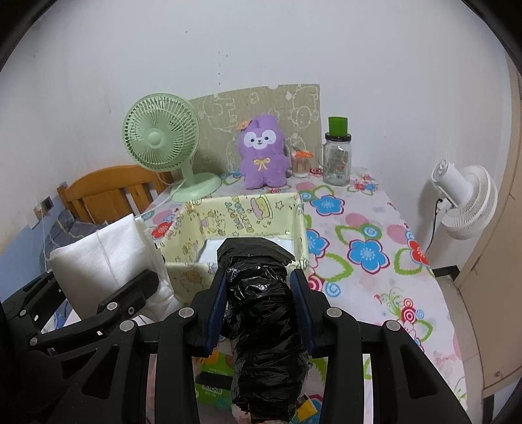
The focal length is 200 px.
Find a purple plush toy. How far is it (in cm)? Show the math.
Pixel: (265, 165)
Endpoints: (239, 154), (283, 149)
Size in pixels = sqrt((283 - 239)^2 + (154 - 149)^2) = 44 px
Real size ≈ 12.3 cm
Distance from the camera = focal length * real size / size in pixels = 200 * 12.3 / 44 = 55.9 cm
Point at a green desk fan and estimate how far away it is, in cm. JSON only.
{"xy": [162, 124], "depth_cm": 39.3}
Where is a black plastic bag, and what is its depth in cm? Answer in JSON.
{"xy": [270, 356], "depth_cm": 8.9}
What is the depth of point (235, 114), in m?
0.566
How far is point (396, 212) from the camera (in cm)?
39.5
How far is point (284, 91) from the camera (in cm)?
50.5
